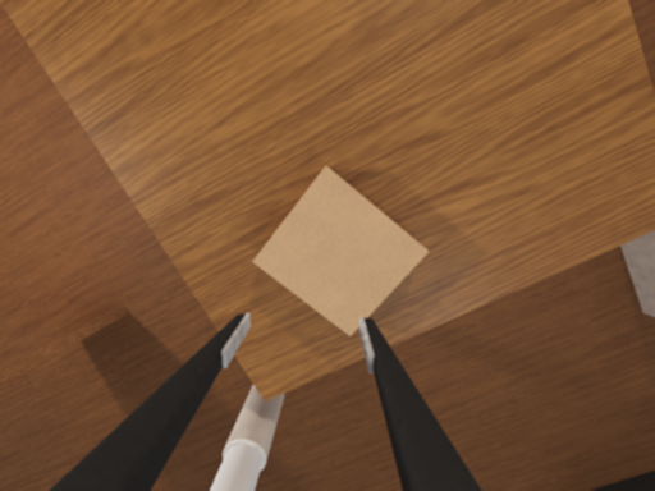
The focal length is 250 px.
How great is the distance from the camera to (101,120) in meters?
0.405

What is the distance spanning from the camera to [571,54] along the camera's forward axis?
1.173ft

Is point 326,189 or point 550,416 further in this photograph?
point 550,416

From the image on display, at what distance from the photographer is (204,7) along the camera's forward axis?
1.203 feet

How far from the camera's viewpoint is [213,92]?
0.389 m

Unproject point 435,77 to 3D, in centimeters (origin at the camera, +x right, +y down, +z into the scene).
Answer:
(16.0, -24.9, 37.1)

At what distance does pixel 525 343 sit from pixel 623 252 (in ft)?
2.257

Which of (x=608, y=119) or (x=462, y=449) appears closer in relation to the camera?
(x=608, y=119)

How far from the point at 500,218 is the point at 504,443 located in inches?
77.32

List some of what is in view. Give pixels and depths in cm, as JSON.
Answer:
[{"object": "box", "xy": [339, 252], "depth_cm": 38.4}]

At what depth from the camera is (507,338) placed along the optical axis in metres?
1.457

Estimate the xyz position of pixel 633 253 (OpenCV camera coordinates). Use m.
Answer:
(1.560, 0.042, 1.275)

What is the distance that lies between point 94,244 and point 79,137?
588 millimetres

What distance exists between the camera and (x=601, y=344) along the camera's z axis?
1438 mm

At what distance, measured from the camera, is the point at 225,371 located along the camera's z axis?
1589 millimetres

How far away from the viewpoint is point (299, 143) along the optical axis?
0.399m

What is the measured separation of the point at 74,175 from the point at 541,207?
6.635 feet

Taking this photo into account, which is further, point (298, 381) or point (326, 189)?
point (298, 381)
